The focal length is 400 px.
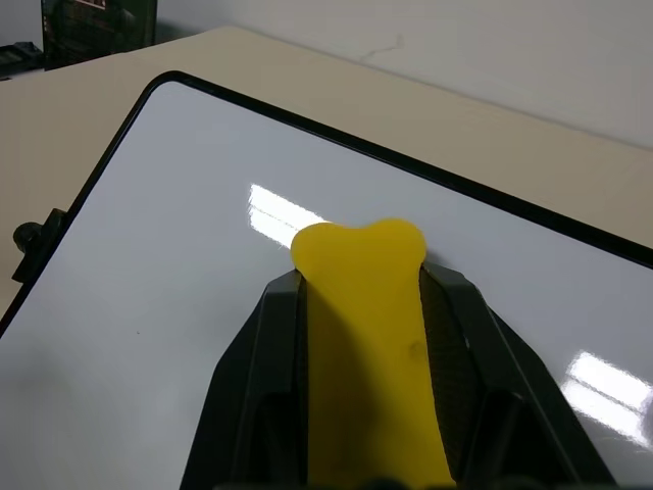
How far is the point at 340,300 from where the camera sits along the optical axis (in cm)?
9.6

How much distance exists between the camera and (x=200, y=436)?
0.059m

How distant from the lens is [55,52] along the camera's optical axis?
34.27 inches

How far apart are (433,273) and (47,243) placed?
0.139 m

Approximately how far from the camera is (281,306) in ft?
0.262

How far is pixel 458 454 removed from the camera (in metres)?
0.071

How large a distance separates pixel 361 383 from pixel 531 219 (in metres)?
0.068

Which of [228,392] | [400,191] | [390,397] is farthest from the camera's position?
[400,191]

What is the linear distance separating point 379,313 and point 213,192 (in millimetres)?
78

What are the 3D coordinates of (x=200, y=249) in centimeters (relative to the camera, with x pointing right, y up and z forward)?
(-4.1, -0.2, 13.8)

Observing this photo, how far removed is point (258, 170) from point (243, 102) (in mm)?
29

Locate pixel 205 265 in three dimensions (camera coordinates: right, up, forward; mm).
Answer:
(-39, -7, 136)

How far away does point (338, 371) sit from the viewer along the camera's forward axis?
9.2 cm

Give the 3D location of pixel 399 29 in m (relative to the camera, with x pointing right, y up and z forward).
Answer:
(0.098, 0.270, 0.501)

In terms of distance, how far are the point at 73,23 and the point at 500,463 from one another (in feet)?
3.359

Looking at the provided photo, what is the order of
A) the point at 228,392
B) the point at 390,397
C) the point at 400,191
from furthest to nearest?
the point at 400,191
the point at 390,397
the point at 228,392

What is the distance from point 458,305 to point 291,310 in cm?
3.2

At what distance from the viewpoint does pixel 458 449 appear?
0.232ft

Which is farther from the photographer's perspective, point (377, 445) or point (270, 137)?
point (270, 137)

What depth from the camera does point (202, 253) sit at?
0.450 feet

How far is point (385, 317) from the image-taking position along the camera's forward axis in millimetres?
95

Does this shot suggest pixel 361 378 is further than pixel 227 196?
No

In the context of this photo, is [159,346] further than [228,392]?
Yes
